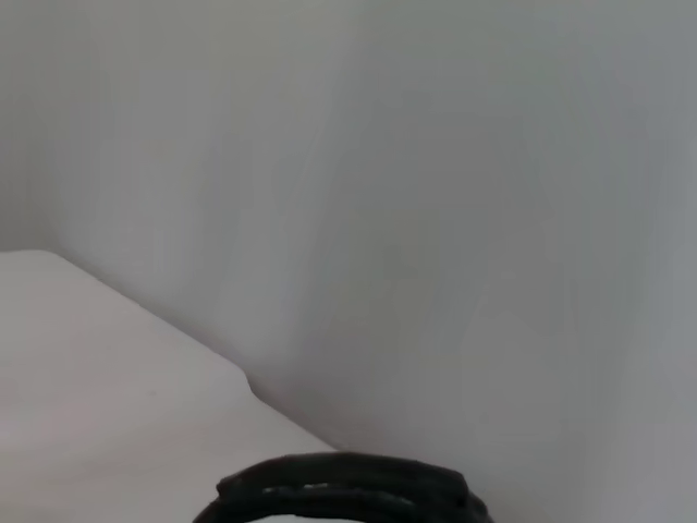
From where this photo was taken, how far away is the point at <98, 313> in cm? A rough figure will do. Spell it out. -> Seventy centimetres.
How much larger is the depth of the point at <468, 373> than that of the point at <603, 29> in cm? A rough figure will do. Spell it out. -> Eight centimetres.
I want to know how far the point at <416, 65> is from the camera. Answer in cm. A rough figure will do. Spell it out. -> Forty-nine centimetres.
